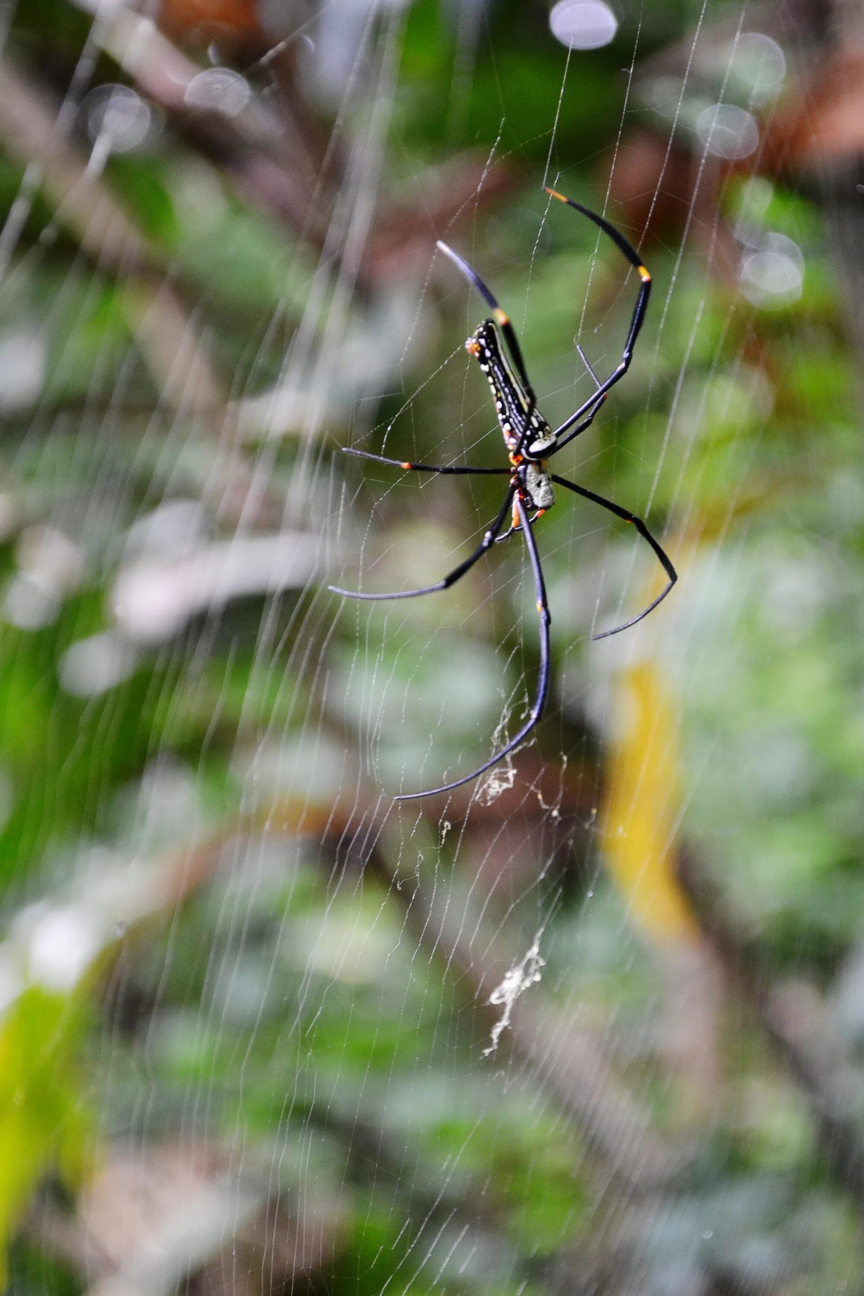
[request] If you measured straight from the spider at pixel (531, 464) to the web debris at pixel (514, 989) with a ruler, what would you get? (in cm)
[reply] 12.9 cm.
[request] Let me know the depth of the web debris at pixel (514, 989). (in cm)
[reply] 29.6 cm.
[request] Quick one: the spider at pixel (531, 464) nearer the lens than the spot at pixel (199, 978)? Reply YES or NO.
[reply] YES.
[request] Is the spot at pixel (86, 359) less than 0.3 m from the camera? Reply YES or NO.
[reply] NO.
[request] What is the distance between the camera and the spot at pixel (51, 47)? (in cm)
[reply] 31.9 cm.
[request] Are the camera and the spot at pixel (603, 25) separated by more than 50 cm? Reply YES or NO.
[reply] NO.
